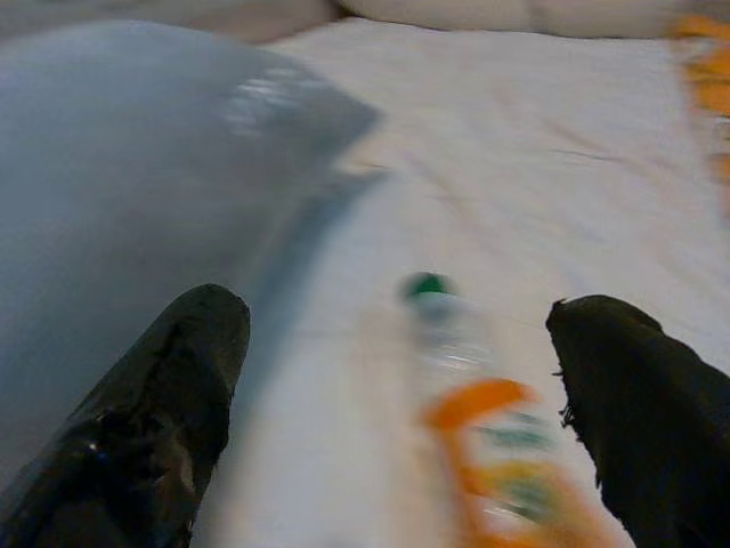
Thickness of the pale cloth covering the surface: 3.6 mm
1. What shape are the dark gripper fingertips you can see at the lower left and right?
They are elongated with rounded tips.
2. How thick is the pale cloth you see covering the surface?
The pale cloth is 3.6 mm thick.
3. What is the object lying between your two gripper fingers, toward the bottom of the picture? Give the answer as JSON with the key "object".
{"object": "bottle"}
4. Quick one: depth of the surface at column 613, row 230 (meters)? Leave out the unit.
0.390
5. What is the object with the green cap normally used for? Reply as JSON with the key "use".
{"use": "holding liquid"}
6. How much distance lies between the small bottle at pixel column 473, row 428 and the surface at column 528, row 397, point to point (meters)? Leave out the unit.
0.033
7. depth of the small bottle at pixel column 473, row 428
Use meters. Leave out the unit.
0.208
